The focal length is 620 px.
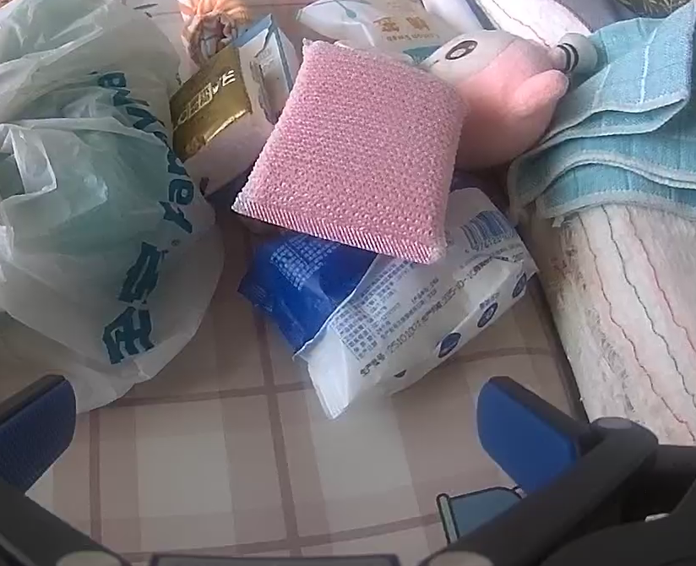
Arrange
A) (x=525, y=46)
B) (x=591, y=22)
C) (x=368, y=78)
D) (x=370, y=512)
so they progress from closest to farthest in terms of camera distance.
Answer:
(x=370, y=512), (x=368, y=78), (x=525, y=46), (x=591, y=22)

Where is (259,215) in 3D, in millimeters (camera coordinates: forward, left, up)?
(263, 37, 28)

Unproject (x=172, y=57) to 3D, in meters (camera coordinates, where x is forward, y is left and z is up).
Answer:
(0.350, 0.102, 0.133)

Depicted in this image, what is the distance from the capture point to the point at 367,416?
0.920 feet

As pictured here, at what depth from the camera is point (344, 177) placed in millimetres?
262

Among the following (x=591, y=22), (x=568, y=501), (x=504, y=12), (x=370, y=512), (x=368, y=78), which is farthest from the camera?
(x=504, y=12)

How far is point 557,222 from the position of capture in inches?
12.81

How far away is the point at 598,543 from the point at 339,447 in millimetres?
215

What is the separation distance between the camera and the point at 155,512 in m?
0.242

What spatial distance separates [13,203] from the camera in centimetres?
22.9

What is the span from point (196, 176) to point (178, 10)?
278mm

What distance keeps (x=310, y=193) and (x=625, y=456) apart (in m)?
0.196

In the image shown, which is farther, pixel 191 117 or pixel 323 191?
pixel 191 117

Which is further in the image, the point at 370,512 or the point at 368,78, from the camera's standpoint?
the point at 368,78

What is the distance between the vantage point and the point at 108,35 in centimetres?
29.5

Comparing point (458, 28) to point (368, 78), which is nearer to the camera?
point (368, 78)

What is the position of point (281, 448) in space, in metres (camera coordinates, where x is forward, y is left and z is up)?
(0.267, 0.027, -0.072)

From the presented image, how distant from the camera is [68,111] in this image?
0.869 feet

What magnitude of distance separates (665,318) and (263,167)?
0.647 ft

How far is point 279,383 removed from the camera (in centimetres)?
28.7

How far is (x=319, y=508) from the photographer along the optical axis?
0.827ft

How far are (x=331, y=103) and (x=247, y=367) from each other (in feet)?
0.416

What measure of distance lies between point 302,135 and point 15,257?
0.131 metres
